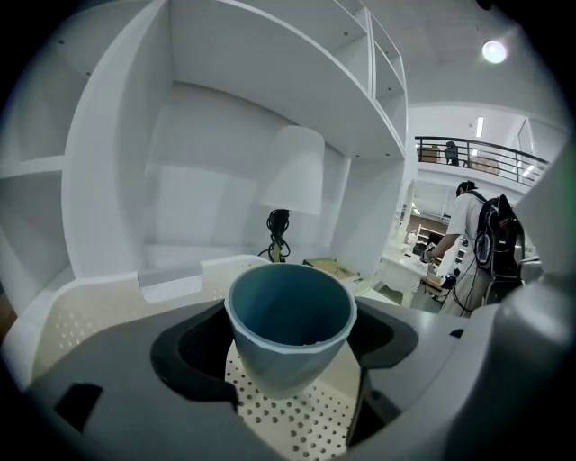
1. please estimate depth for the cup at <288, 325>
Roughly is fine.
10 cm
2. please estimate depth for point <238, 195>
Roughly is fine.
37 cm
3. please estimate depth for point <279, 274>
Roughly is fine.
10 cm
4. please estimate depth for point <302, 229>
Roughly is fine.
53 cm
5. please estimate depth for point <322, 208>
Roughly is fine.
56 cm
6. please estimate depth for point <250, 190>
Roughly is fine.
39 cm
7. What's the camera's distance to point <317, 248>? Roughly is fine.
60 cm
